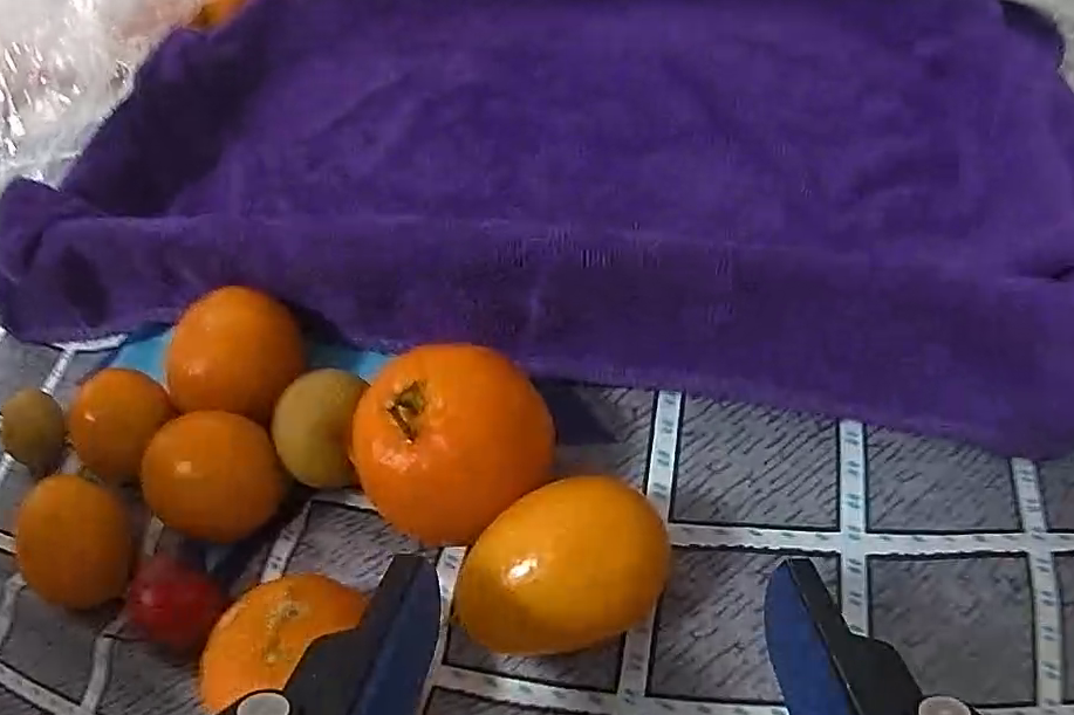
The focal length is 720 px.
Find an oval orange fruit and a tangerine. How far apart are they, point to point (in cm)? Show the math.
Oval orange fruit: at (562, 583), depth ≈ 12.2 cm
Tangerine: at (275, 636), depth ≈ 11.5 cm
Offset in the image plane ≈ 5.3 cm
Depth offset = 12.2 − 11.5 = 0.7 cm
Total distance = √(offset in the image plane² + depth offset²) = √(5.3² + 0.7²) = 5.3 cm
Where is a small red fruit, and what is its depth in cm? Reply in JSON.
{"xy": [176, 603], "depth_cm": 13.4}
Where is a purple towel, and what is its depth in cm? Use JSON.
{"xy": [586, 156], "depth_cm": 22.5}
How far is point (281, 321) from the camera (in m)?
0.172
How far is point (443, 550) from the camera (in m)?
0.153
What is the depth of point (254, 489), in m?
0.150
